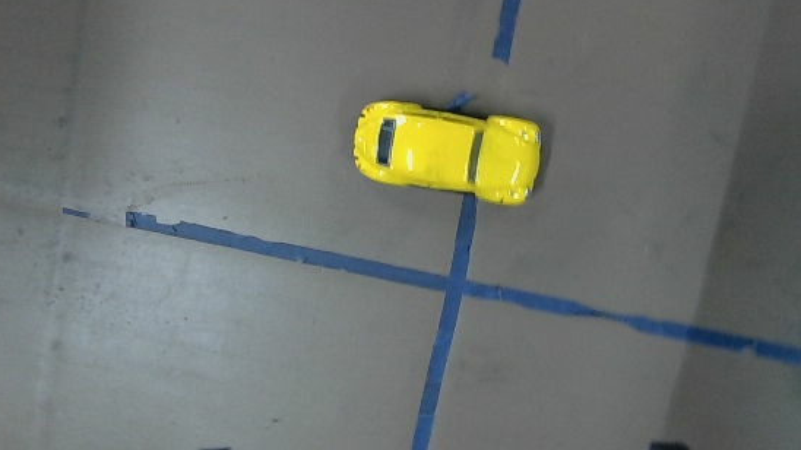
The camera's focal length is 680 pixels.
Question: I need the length of the car located at (407, 143). Answer in cm. Answer in JSON.
Answer: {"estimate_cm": 10.6}

